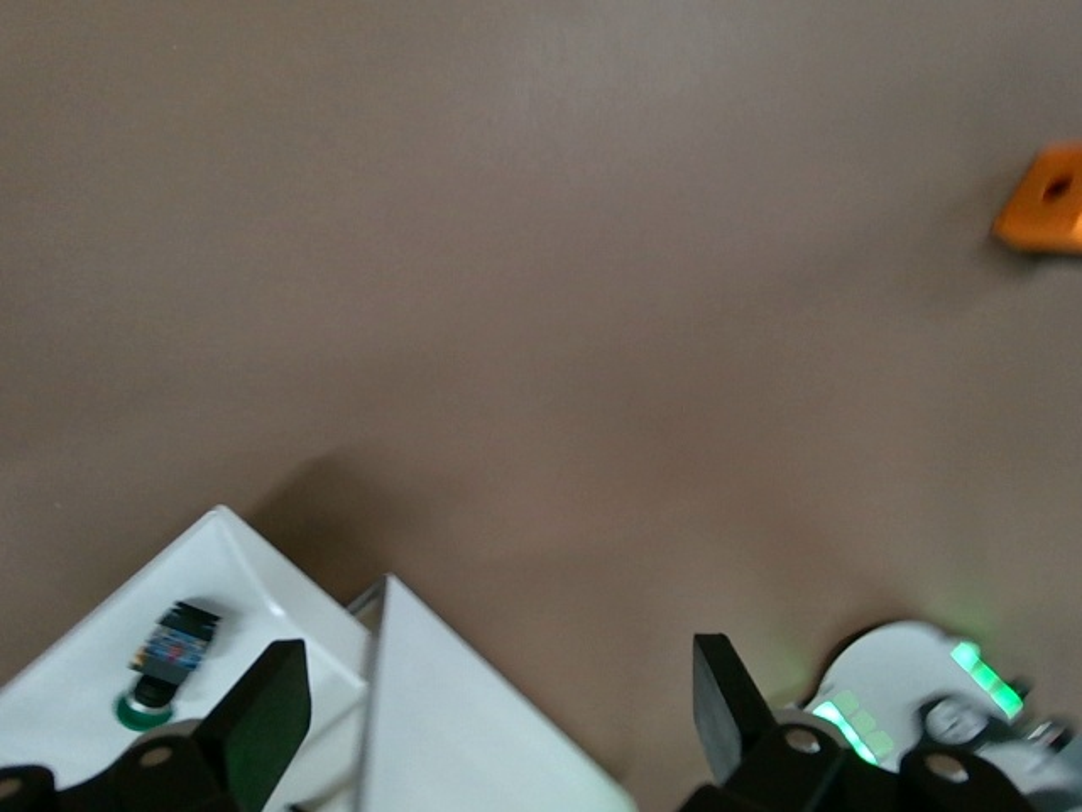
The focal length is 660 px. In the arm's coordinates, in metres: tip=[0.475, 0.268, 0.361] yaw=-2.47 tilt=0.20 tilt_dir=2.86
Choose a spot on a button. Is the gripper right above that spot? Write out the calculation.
Button: at (166, 658)
Spot straight below the gripper: (470, 356)
Offset right in the image ≈ -0.206 m
Offset up in the image ≈ -0.168 m
Image right, in the arm's axes = (cos(yaw), sin(yaw)) = (cos(-2.47), sin(-2.47)) = (-0.783, -0.622)
Image up, in the arm's axes = (-sin(yaw), cos(yaw)) = (0.622, -0.783)
Move = offset right × image right + offset up × image up = -0.206 × (-0.783, -0.622) + (-0.168) × (0.622, -0.783) = (0.057, 0.260) m
New position = tip + move = (0.475, 0.268) + (0.057, 0.260) = (0.532, 0.528) m
Length of the move = √(0.057² + 0.260²) = 0.266 m
Lined up (within 0.02 m)? 0.266 ≥ 0.02, so no
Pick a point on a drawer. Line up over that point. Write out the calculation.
Drawer: at (76, 684)
Spot straight below the gripper: (470, 356)
Offset right in the image ≈ -0.276 m
Offset up in the image ≈ -0.195 m
Image right, in the arm's axes = (cos(yaw), sin(yaw)) = (cos(-2.47), sin(-2.47)) = (-0.783, -0.622)
Image up, in the arm's axes = (-sin(yaw), cos(yaw)) = (0.622, -0.783)
Move = offset right × image right + offset up × image up = -0.276 × (-0.783, -0.622) + (-0.195) × (0.622, -0.783) = (0.095, 0.324) m
New position = tip + move = (0.475, 0.268) + (0.095, 0.324) = (0.570, 0.592) m
Length of the move = √(0.095² + 0.324²) = 0.338 m
Already lined up (within 0.02 m)? 0.338 ≥ 0.02, so no
